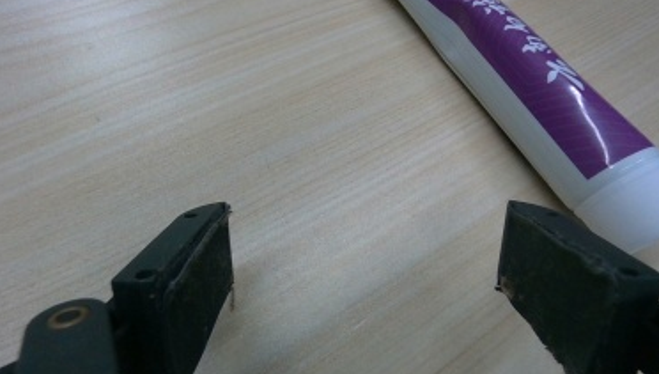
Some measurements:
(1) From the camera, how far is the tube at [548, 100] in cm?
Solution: roughly 12.6 centimetres
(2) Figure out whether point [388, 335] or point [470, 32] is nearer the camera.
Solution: point [388, 335]
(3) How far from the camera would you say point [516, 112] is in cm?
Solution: roughly 13.5 centimetres
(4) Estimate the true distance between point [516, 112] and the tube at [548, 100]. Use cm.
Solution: roughly 1.1 centimetres
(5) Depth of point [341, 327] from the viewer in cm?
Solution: roughly 11.0 centimetres
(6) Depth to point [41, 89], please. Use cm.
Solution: roughly 14.1 centimetres
